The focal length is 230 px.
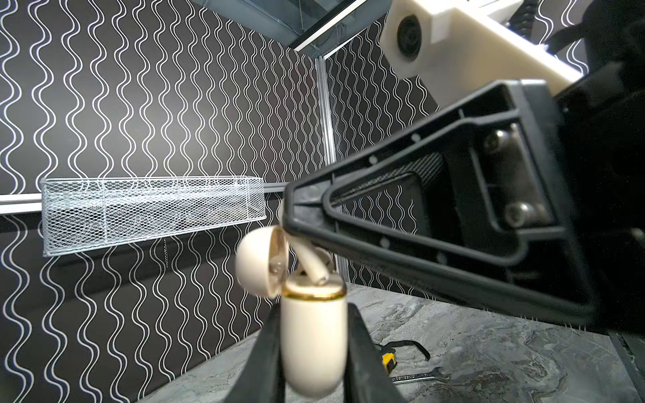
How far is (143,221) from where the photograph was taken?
41.5 centimetres

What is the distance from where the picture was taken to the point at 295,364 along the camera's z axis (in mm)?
63

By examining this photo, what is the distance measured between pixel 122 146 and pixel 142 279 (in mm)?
290

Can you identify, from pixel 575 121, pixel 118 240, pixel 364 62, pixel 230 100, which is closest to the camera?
pixel 575 121

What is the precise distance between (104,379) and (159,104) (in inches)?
22.74

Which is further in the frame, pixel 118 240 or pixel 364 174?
pixel 118 240

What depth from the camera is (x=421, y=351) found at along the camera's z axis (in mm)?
494

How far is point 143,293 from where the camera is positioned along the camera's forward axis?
1.689 feet

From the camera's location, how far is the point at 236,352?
22.48 inches

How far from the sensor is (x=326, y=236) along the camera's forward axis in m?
0.069

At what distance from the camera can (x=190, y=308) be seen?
57.7cm

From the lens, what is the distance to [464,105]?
0.238ft

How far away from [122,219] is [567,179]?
53.0 cm

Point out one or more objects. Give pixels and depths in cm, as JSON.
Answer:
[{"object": "case", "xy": [314, 335], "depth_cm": 6.3}, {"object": "lid", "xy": [259, 263], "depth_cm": 7.6}, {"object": "wrench", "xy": [415, 377], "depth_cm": 43.0}]

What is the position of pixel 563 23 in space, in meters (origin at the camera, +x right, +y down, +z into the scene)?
(0.564, -0.353, 0.513)

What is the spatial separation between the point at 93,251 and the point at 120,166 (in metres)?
0.177

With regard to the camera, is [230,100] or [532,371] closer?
[532,371]

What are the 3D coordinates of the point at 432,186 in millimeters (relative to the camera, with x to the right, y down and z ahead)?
(52, -1, 102)
